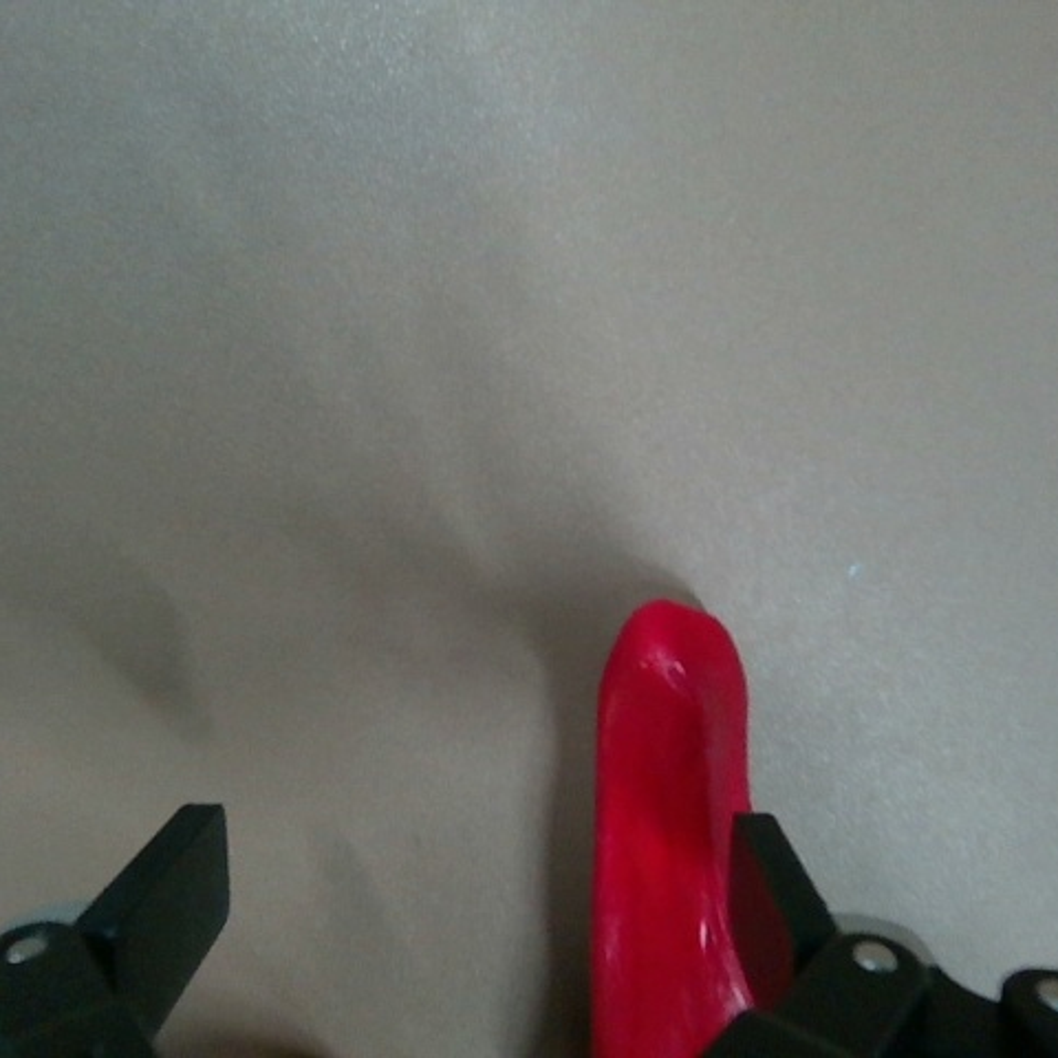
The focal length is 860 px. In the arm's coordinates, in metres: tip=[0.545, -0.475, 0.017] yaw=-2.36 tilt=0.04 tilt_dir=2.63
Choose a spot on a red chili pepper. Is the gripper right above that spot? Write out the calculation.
Red chili pepper: at (671, 981)
Where the gripper would land: (485, 811)
Offset right in the picture ≈ 0.036 m
Offset up in the picture ≈ -0.022 m
Picture right, in the arm's axes = (cos(yaw), sin(yaw)) = (cos(-2.36), sin(-2.36)) = (-0.710, -0.704)
Picture up, in the arm's axes = (-sin(yaw), cos(yaw)) = (0.704, -0.710)
Move = offset right · picture right + offset up · picture up = 0.036 · (-0.710, -0.704) + (-0.022) · (0.704, -0.710) = (-0.041, -0.010) m
New position = tip + move = (0.545, -0.475) + (-0.041, -0.010) = (0.504, -0.485) m
Distance to move = √((-0.041)² + (-0.010)²) = 0.042 m
Lined up (within 0.02 m)? 0.042 ≥ 0.02, so no
